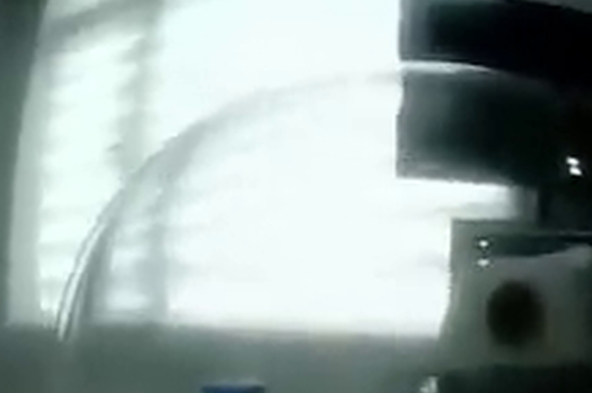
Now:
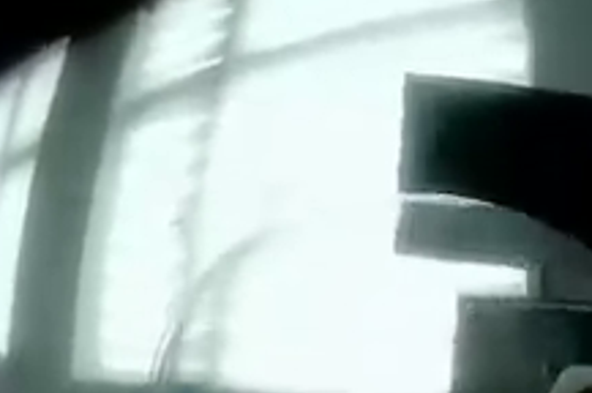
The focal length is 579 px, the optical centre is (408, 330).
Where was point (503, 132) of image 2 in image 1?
[501, 44]
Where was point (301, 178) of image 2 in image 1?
[255, 94]
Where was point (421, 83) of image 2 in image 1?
out of view
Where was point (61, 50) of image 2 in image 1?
out of view
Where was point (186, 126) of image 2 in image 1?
[121, 45]
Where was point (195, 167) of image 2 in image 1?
[132, 88]
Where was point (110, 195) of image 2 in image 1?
[40, 124]
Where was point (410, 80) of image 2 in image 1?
out of view
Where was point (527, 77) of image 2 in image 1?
out of view
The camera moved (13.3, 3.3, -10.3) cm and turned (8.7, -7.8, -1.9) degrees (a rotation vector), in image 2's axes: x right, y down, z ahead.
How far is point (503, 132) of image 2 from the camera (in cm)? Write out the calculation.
In image 1: (501, 44)
Lens distortion: too large to triangulate
Depth by eye ≈ 104.6 cm
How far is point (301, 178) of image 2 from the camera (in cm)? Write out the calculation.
In image 1: (255, 94)
Lens distortion: too large to triangulate
Depth by eye ≈ 176.1 cm
